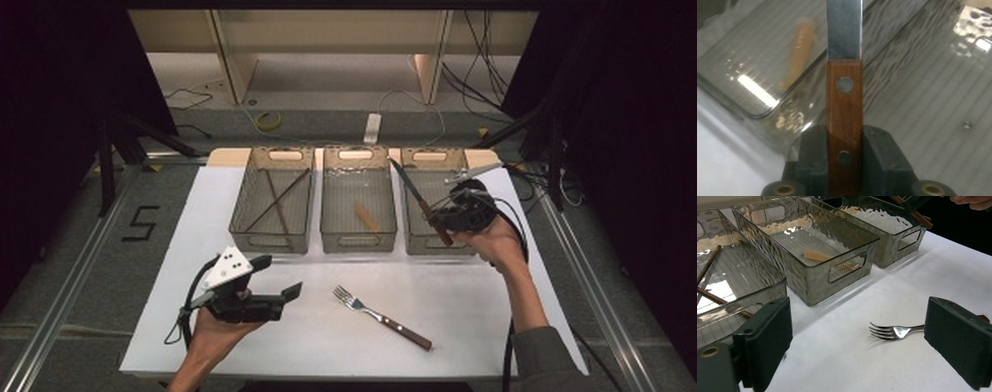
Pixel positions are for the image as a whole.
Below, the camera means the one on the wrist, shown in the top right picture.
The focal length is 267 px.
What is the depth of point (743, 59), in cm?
27.6
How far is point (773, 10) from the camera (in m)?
0.301
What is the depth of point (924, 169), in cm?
21.5
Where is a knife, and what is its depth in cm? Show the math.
Position in the image: (844, 104)
Opposite edges: (827, 128), (862, 128)
Span in the image = 862 − 827 = 35 px
Real span ≈ 1.2 cm
Depth = focal length × real span ÷ span in the image = 267 × 1.2 ÷ 35 = 9.2 cm
